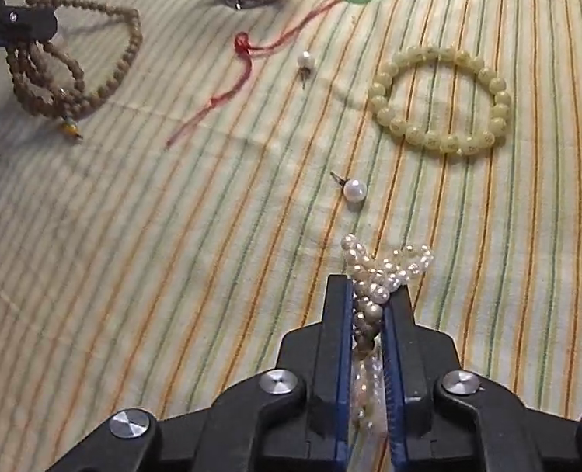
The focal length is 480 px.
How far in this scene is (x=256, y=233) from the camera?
0.183 m

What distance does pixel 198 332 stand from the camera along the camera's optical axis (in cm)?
16.9

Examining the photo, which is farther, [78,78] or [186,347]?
[78,78]

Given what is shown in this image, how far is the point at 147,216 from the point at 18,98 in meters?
0.138

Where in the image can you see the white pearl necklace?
[381,272]

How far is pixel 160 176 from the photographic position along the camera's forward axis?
8.06 inches

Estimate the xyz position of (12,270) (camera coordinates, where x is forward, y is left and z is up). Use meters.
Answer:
(0.200, 0.133, -0.021)

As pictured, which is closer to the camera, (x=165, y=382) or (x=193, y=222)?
(x=165, y=382)

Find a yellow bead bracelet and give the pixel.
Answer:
(439,109)

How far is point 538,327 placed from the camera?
0.144 m

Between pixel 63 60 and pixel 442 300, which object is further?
pixel 63 60

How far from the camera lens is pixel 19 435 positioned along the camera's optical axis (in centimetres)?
16.4

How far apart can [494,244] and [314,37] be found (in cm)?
13.7

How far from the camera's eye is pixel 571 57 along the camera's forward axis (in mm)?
188

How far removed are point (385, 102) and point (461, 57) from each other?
4.3cm

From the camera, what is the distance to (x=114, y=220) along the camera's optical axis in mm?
199

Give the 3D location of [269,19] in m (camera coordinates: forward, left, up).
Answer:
(0.242, 0.014, 0.117)

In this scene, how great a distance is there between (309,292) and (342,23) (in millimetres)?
142

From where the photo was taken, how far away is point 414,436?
7.0 centimetres
